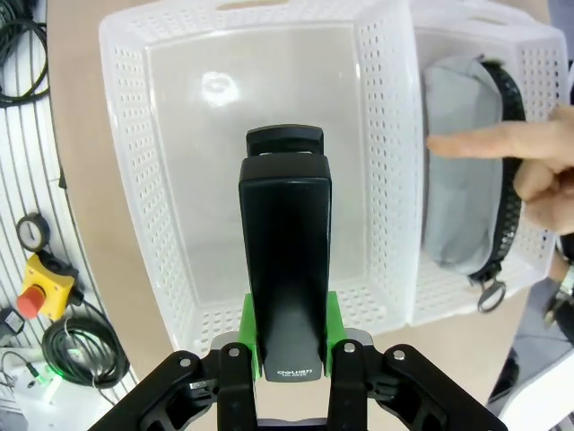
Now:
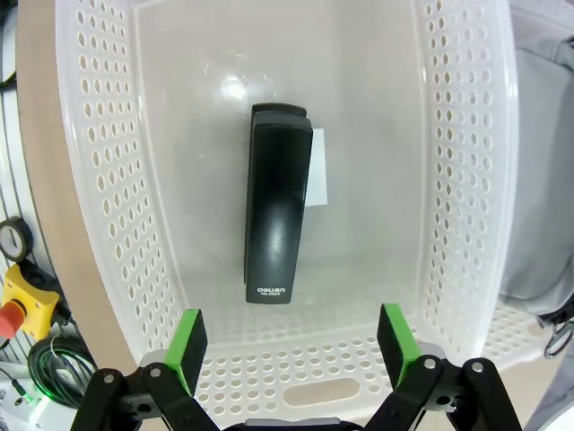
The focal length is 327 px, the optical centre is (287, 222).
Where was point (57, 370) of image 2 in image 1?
[69, 350]
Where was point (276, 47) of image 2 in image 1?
[252, 80]
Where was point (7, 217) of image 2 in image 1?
[26, 214]
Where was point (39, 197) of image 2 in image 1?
[73, 192]
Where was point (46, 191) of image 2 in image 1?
[79, 188]
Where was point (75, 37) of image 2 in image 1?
[116, 80]
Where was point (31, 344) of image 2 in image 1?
[44, 328]
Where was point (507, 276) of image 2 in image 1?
[440, 244]
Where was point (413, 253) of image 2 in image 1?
[360, 227]
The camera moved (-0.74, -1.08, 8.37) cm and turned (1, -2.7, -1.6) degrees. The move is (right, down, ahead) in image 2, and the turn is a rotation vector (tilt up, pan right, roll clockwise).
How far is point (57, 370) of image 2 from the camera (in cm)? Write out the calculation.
Same point in image 1: (69, 350)
Lens distortion: too large to triangulate
Estimated depth ~ 39.0 cm
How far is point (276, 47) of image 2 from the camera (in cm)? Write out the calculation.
Same point in image 1: (252, 80)
Lens distortion: too large to triangulate
Estimated depth ~ 17.9 cm
